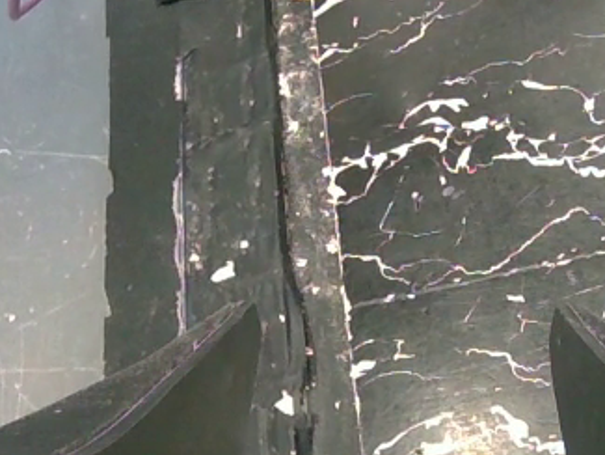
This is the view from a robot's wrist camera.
What's the camera's distance to point (x=192, y=442) in cm? Just the number.
Answer: 10.9
From the camera, how far is point (x=308, y=187) in cm? Just the number.
Answer: 43.6
Is point (x=21, y=330) or is point (x=473, y=47) the farther one from the camera?
Answer: point (x=21, y=330)
Not the pixel distance, the real one: how far is point (x=324, y=347) from point (x=192, y=442) in cm? Just the number.
Answer: 29.2
Please verify whether the lens is less than 70 centimeters from point (x=15, y=178). (yes/no)
Answer: yes
